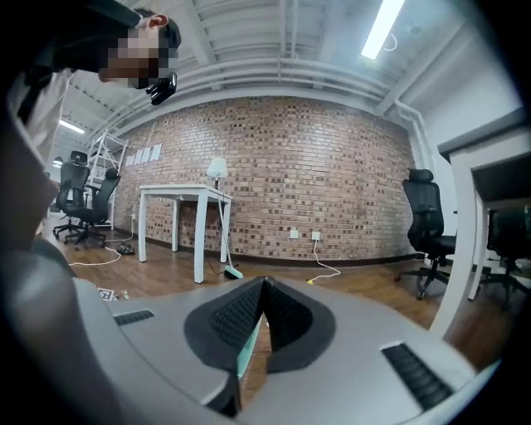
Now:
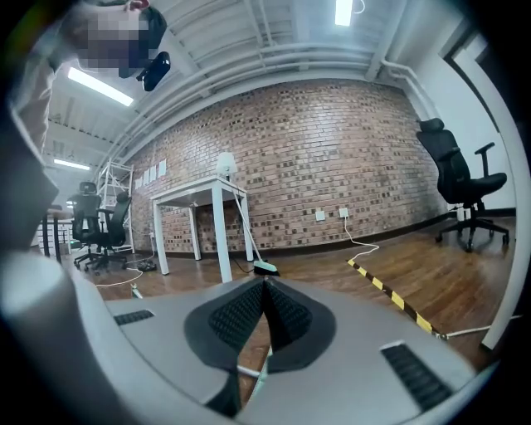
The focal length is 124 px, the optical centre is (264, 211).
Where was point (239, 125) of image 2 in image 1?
[239, 130]
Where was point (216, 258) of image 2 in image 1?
[192, 253]
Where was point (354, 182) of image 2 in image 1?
[332, 210]
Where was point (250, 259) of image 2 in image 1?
[223, 261]
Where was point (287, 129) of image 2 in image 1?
[284, 145]
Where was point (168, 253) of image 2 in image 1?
[146, 239]
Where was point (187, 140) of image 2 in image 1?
[186, 130]
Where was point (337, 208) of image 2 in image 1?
[310, 231]
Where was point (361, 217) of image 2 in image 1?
[331, 242]
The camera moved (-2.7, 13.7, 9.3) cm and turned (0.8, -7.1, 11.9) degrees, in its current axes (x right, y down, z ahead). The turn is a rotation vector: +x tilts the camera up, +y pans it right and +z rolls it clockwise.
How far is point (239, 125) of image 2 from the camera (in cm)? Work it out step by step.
In image 1: (239, 130)
Lens distortion: too large to triangulate
Depth by eye ≈ 139.8 cm
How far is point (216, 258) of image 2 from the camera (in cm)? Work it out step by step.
In image 1: (192, 253)
Lens distortion: too large to triangulate
Depth by eye ≈ 138.5 cm
